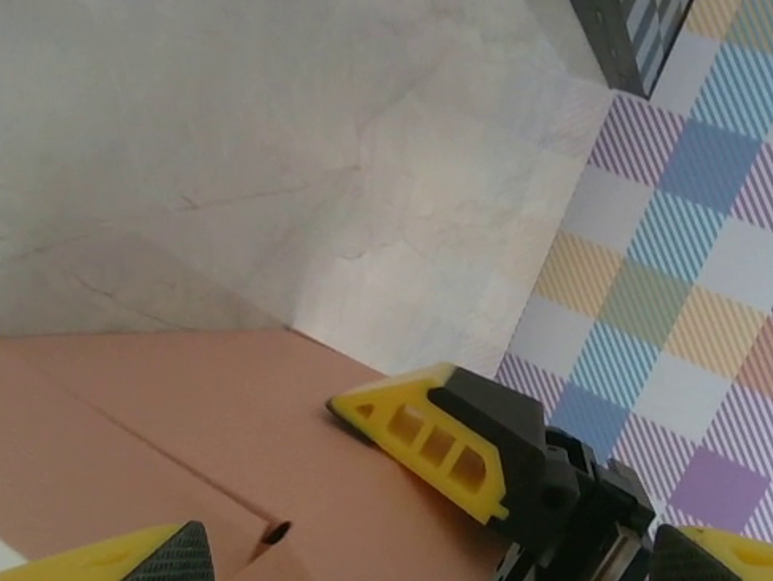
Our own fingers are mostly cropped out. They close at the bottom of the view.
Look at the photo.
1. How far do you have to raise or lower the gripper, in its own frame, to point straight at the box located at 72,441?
It's 0.020 metres down.
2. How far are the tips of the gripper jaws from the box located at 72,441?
Estimated at 0.104 metres.
